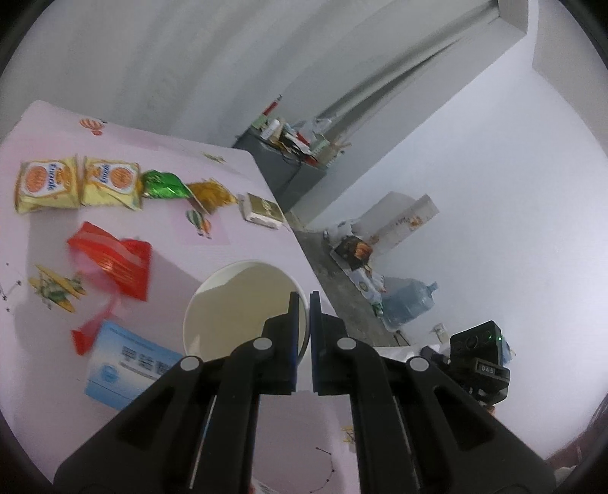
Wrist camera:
Relative to the camera, the point at <466, 192> sits at a depth of 1.4 m.
Looking at the point at <340, 336> and the point at <489, 134>, what sits nearer the lens is the point at <340, 336>.
The image puts the point at <482, 114> at a depth of 1.2 m.
From the point at <466, 192> to the point at <340, 336> it is 1.9 m.
The estimated depth of the point at <449, 260> from the camera is 1.5 m.
The 3D distance between the point at <449, 260> and the point at <482, 114> comes to 1.2 m.
The point at <203, 259> sits 0.3 m from the camera.
The z-distance from the camera to the point at <379, 334> is 1.5 m.
